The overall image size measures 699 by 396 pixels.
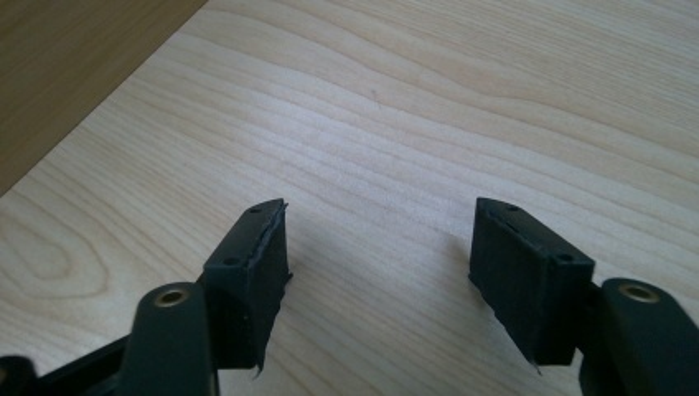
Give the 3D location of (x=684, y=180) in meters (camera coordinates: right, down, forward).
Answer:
(0.113, -0.006, 0.120)

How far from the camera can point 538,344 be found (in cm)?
6.7

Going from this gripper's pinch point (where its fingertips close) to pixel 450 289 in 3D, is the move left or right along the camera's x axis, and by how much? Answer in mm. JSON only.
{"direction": "right", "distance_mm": 21}

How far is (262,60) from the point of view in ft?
0.471

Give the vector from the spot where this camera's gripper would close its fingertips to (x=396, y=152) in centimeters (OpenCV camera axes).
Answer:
(0.8, -2.2, 1.2)

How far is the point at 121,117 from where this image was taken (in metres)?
0.132

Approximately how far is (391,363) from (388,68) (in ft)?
0.349

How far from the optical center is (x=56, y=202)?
0.384 ft

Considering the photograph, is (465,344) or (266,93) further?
(266,93)

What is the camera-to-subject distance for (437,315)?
102 millimetres

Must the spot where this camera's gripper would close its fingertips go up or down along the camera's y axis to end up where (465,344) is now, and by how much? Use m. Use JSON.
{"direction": "down", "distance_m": 0.034}

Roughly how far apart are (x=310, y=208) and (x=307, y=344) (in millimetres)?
41

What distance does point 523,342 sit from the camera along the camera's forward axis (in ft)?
0.233

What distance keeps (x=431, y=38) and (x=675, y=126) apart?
0.096 m

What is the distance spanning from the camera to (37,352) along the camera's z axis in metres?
0.098

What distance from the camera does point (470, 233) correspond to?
4.42 inches

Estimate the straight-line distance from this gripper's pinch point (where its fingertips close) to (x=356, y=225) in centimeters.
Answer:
0.7

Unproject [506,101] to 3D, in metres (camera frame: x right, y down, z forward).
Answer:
(0.060, -0.036, 0.135)

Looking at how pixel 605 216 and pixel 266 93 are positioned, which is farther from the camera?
pixel 266 93

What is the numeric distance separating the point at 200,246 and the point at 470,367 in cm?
8.6

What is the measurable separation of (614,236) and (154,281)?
0.142 m

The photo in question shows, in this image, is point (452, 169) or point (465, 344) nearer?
point (465, 344)

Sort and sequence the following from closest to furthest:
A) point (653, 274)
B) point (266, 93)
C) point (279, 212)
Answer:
point (279, 212)
point (653, 274)
point (266, 93)

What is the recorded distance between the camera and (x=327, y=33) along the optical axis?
150mm

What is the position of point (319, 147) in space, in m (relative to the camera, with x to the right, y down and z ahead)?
(-0.010, -0.018, 0.126)

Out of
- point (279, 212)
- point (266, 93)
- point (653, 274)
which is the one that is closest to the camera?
point (279, 212)

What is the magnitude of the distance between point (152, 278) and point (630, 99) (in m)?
0.179
